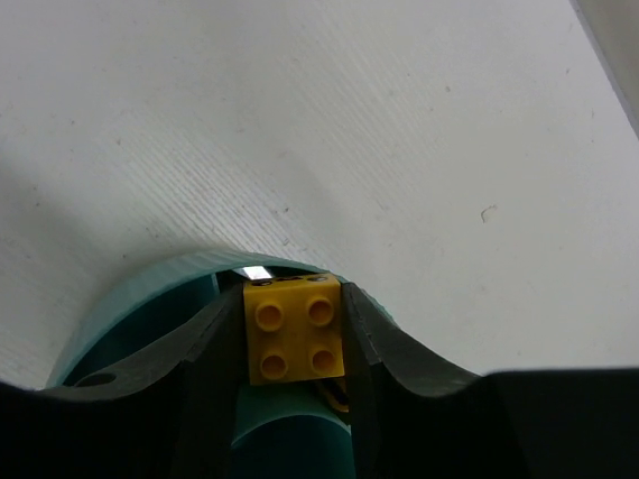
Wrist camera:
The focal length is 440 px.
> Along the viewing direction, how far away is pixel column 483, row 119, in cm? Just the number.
32.0
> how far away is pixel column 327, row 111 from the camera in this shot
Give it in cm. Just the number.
26.5
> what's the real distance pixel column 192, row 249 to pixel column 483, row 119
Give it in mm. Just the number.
224
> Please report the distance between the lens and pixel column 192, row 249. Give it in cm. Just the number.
23.5
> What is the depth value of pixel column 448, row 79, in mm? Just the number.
303
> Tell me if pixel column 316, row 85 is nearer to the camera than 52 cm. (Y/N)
Y.
